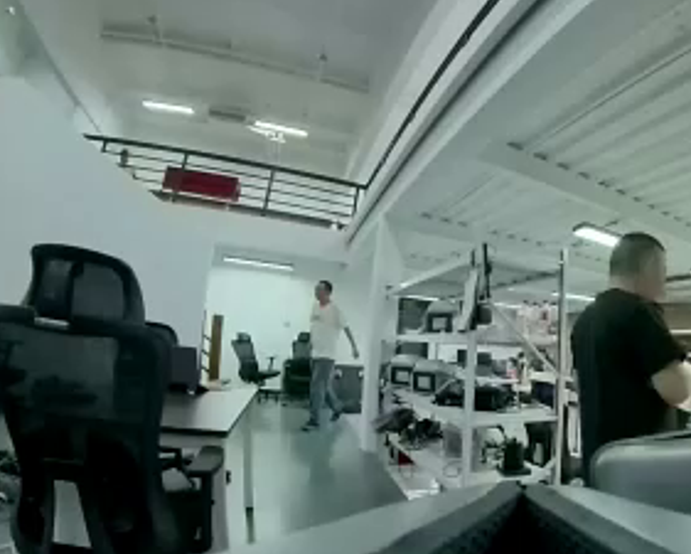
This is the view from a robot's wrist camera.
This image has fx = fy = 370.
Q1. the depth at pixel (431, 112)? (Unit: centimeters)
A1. 244.8 cm

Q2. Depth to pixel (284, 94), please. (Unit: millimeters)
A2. 8432 mm

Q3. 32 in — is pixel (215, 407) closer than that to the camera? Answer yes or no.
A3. no

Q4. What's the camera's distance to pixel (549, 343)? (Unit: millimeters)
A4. 1907 mm

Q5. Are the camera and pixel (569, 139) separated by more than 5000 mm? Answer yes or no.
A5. no

